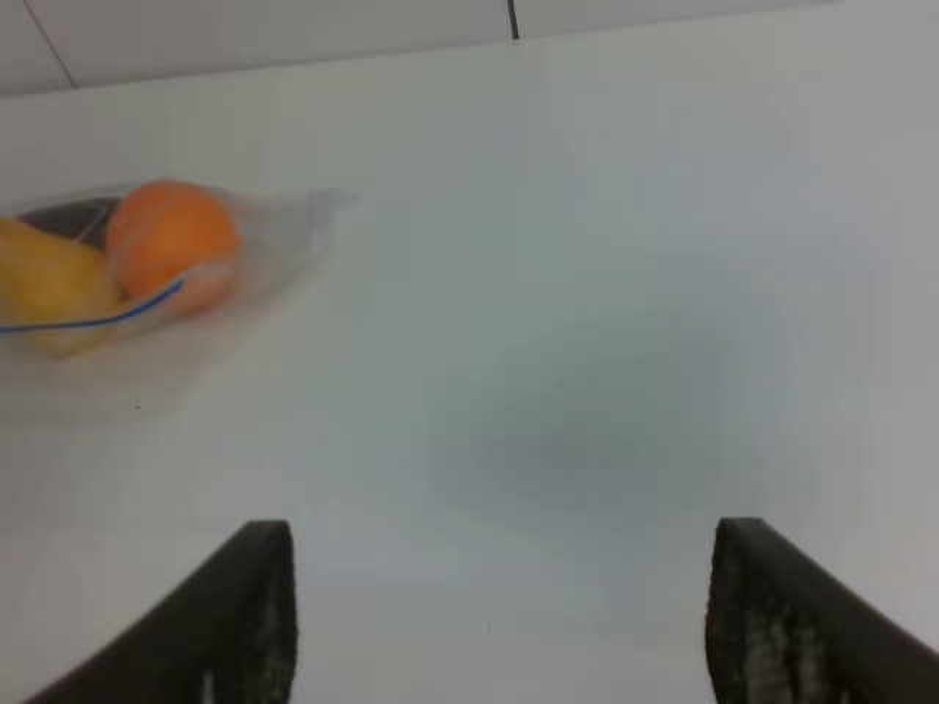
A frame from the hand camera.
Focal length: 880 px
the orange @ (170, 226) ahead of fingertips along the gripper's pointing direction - 39.8 cm
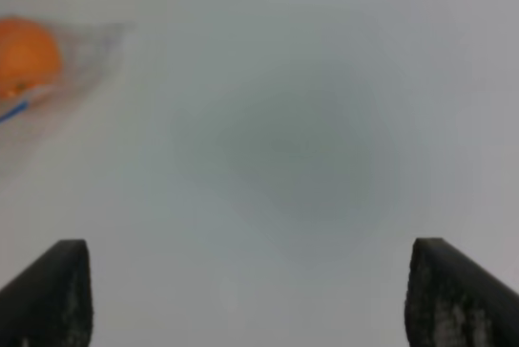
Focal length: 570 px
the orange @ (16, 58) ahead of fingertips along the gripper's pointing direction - 39.3 cm
